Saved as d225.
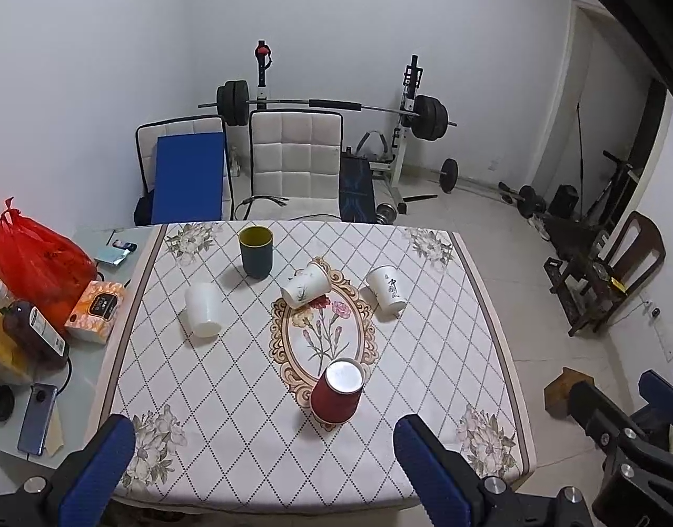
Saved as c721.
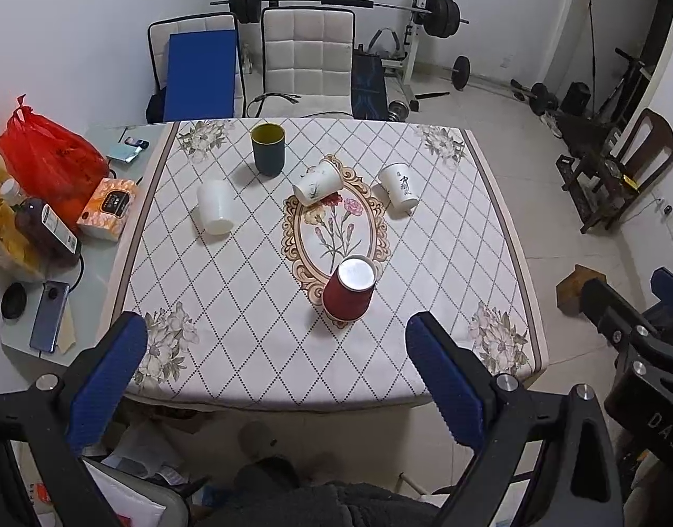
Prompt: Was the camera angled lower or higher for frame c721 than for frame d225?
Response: Lower

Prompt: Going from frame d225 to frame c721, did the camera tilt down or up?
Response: Down

